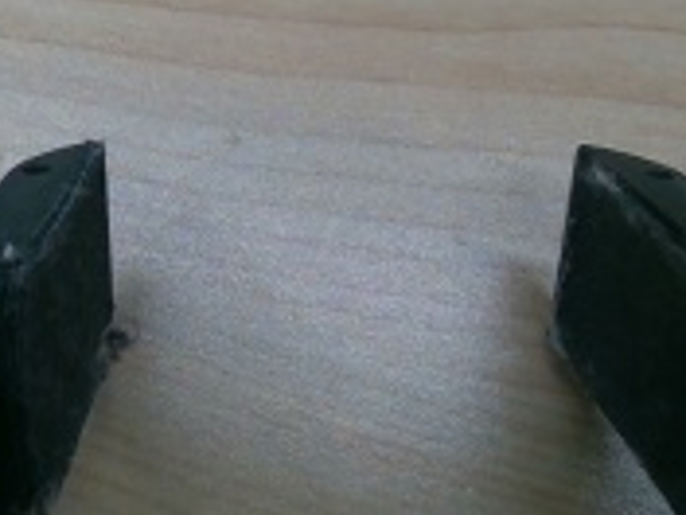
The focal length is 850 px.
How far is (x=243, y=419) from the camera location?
3.98 inches

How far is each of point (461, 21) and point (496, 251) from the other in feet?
0.126

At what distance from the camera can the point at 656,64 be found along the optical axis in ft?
0.418

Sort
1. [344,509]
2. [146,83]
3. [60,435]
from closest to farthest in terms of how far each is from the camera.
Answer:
[60,435], [344,509], [146,83]

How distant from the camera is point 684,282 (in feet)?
0.243

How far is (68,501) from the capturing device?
95 millimetres

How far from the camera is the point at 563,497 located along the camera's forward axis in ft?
0.330

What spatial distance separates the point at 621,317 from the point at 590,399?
2.4cm

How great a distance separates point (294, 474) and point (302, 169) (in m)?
0.040

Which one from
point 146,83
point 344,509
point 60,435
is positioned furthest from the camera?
point 146,83

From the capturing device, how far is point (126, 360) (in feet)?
0.337

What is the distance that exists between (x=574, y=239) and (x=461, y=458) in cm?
2.9

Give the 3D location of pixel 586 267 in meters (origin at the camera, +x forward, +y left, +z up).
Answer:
(0.089, -0.025, -0.001)

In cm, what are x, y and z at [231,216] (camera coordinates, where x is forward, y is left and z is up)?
(11.2, 1.5, 0.6)

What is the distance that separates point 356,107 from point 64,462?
0.214ft

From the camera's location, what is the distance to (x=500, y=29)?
0.421 ft

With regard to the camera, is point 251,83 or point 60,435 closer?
point 60,435

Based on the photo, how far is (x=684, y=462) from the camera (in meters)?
0.075

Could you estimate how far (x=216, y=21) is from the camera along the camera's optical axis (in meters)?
0.125

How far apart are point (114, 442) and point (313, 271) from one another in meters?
0.032

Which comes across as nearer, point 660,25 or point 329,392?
point 329,392

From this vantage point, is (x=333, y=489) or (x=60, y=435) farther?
(x=333, y=489)

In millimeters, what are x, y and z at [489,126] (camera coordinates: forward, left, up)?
(121, -20, 19)
